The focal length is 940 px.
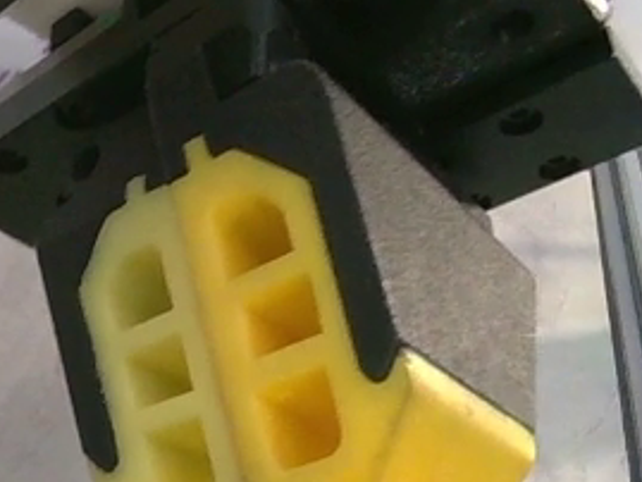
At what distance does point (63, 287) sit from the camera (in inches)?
5.08

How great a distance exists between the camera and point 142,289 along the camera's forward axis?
0.412 ft

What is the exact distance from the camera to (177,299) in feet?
0.387

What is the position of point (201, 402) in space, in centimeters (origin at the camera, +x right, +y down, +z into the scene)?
(-1.5, 2.0, 11.4)

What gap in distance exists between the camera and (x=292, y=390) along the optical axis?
0.356 feet

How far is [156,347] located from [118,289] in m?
0.011

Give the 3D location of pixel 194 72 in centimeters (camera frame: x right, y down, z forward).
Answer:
(-1.7, -2.2, 12.1)

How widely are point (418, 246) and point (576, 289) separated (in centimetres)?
38.2

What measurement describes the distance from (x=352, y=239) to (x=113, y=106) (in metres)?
0.051

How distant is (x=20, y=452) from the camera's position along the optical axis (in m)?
0.371

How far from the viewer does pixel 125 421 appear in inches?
4.72

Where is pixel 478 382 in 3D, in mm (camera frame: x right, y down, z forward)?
(18, 17, 111)

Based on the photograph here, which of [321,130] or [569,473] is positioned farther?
[569,473]

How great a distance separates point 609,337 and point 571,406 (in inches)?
2.26

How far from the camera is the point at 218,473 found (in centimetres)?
11.1

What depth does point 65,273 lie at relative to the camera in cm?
12.9

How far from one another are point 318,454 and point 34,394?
0.322 metres

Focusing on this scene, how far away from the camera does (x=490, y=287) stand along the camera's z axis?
0.416 feet

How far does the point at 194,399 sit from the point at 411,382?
0.030m
